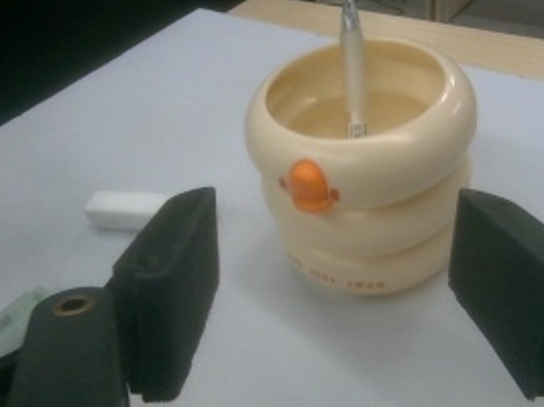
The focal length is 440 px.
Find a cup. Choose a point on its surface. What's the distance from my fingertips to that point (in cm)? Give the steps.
Where the fingertips would meet: at (330, 215), depth ≈ 11.2 cm
Cup: at (363, 163), depth ≈ 16.4 cm
Forward = object depth − fingertip depth = 16.4 − 11.2 = 5.2 cm
Right of the fingertips ≈ 1.7 cm
Down from the fingertips ≈ -1.6 cm
Straight-line distance = √(forward² + right² + down²) = √(5.2² + 1.7² + (-1.6)²) = 5.7 cm
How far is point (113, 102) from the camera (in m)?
0.428
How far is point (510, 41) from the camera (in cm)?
41.5
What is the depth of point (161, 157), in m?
0.351
